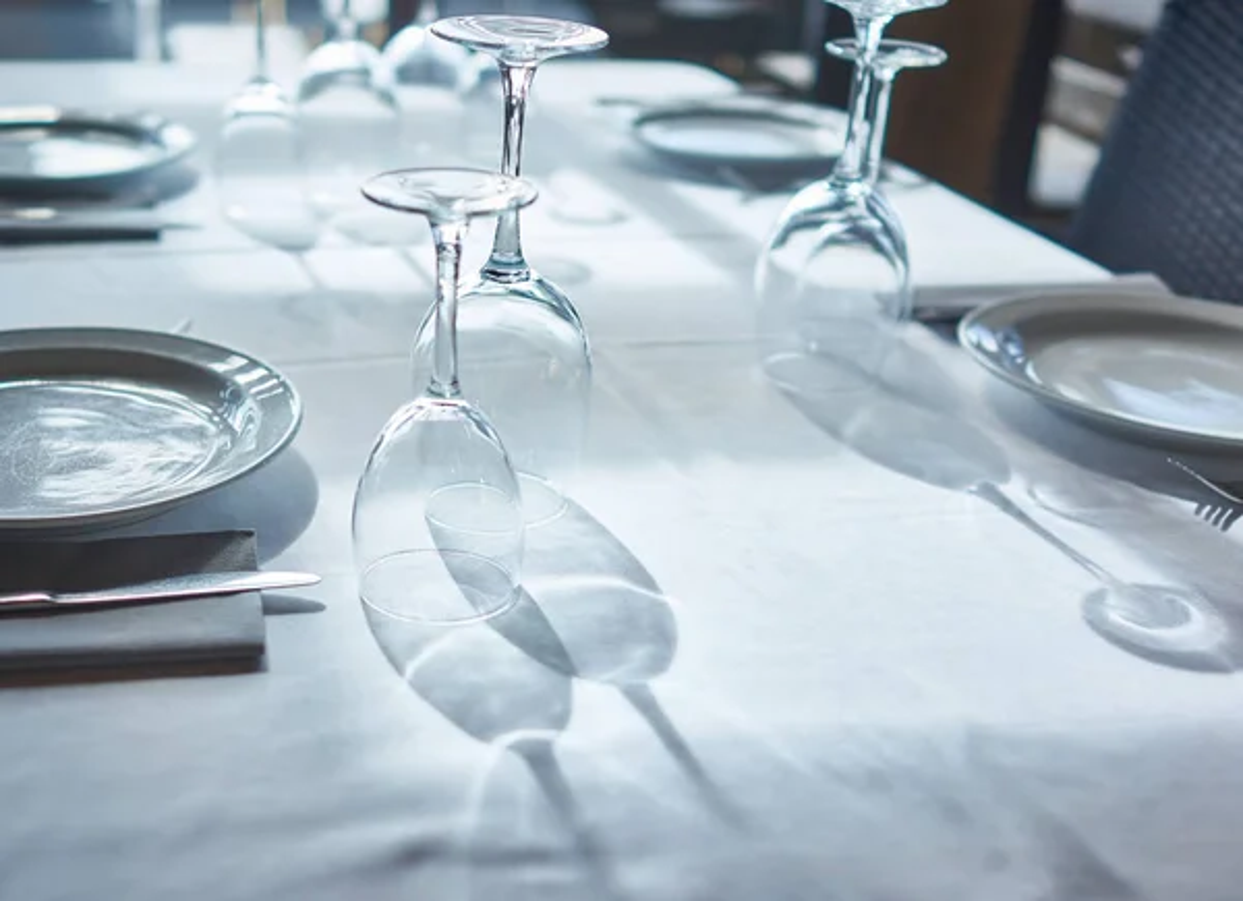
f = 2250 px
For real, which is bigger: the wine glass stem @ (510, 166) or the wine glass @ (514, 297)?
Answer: The wine glass
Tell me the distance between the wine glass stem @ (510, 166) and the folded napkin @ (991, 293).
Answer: 0.327 meters
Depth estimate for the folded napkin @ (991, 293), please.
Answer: 1.103 meters
